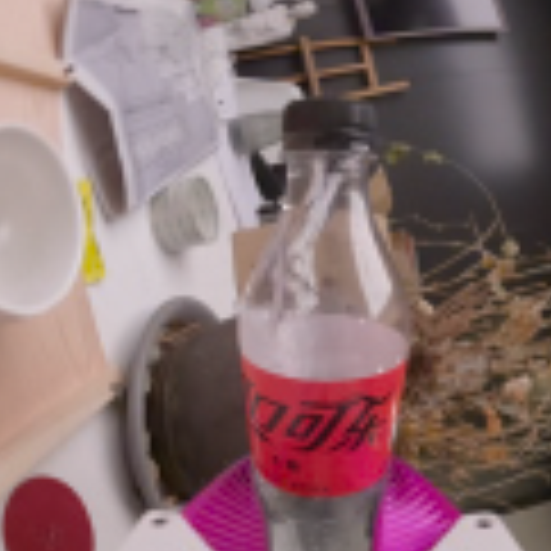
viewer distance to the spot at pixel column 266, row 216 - 1.65 metres
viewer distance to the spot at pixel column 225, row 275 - 0.65 metres
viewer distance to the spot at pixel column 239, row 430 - 0.29 metres
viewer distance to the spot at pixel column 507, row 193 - 2.14 metres
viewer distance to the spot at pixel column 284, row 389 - 0.09 metres
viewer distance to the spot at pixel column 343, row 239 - 0.09 metres
